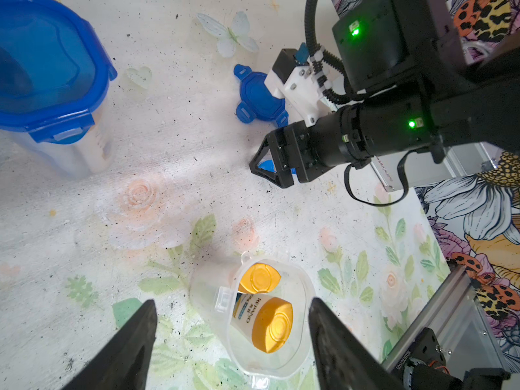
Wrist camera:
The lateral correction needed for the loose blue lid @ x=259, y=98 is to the right.
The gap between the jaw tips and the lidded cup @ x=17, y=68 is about 0.174 metres.
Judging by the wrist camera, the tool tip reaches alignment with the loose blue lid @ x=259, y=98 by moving up.
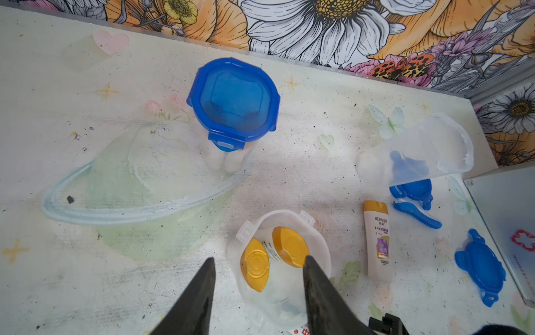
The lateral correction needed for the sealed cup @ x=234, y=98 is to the left.
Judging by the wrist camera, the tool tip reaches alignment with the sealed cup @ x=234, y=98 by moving up.
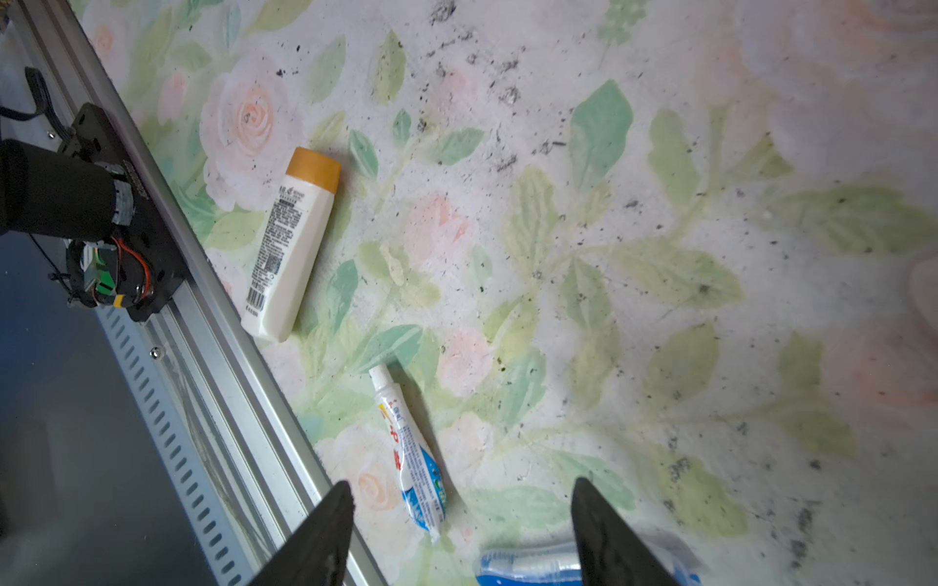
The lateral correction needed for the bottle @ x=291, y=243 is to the left.
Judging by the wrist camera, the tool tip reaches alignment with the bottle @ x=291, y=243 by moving up.
